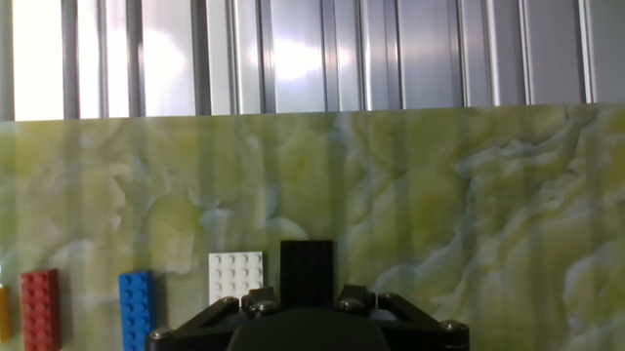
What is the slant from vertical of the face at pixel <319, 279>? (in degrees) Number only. 88
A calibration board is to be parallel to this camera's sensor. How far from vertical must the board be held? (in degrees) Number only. 87
